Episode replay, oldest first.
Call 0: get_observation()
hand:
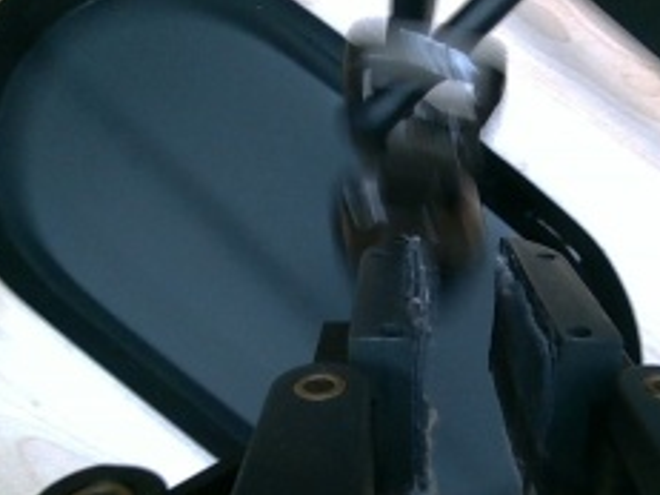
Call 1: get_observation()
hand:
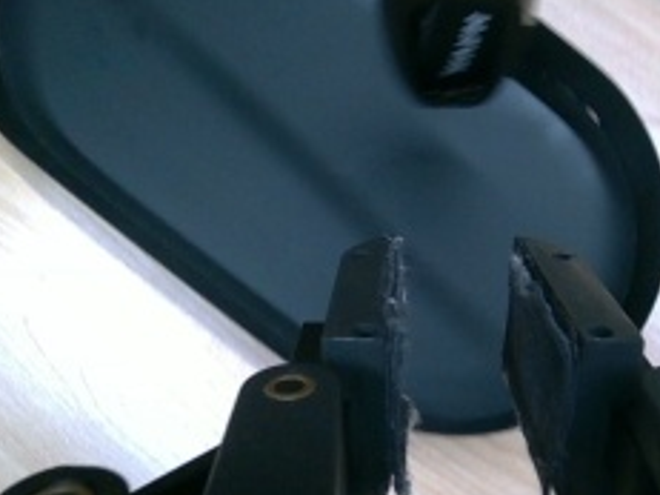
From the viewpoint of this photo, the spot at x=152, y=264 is 10.3 inches away.
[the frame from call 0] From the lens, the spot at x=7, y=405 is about 10.6 inches away.
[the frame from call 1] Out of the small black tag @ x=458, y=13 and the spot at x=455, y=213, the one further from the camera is the spot at x=455, y=213.
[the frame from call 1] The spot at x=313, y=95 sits 10.3 inches from the camera.
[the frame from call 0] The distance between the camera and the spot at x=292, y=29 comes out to 10.7 inches.
